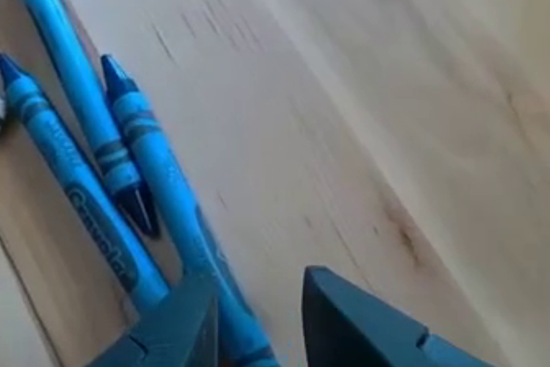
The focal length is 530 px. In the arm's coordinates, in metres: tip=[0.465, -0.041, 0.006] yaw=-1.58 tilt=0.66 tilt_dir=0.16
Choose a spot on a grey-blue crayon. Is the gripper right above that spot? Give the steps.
Grey-blue crayon: at (244, 341)
Spot straight below the gripper: (270, 292)
Error right in the image ≈ -0.006 m
Error up in the image ≈ -0.011 m
Image right, in the arm's axes = (cos(yaw), sin(yaw)) = (cos(-1.58), sin(-1.58)) = (-0.009, -1.000)
Image up, in the arm's axes = (-sin(yaw), cos(yaw)) = (1.000, -0.009)
Move = error right × image right + error up × image up = -0.006 × (-0.009, -1.000) + (-0.011) × (1.000, -0.009) = (-0.011, 0.006) m
New position = tip + move = (0.465, -0.041) + (-0.011, 0.006) = (0.454, -0.035) m
Distance to move = √((-0.011)² + 0.006²) = 0.013 m
Lined up (within 0.02 m)? 0.013 < 0.02, so yes
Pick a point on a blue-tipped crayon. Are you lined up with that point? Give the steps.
Blue-tipped crayon: at (131, 262)
Spot straight below the gripper: (270, 292)
Error right in the image ≈ -0.031 m
Error up in the image ≈ 0.006 m
Image right, in the arm's axes = (cos(yaw), sin(yaw)) = (cos(-1.58), sin(-1.58)) = (-0.009, -1.000)
Image up, in the arm's axes = (-sin(yaw), cos(yaw)) = (1.000, -0.009)
Move = error right × image right + error up × image up = -0.031 × (-0.009, -1.000) + 0.006 × (1.000, -0.009) = (0.006, 0.031) m
New position = tip + move = (0.465, -0.041) + (0.006, 0.031) = (0.471, -0.010) m
Distance to move = √(0.006² + 0.031²) = 0.032 m
Lined up (within 0.02 m)? 0.032 ≥ 0.02, so no
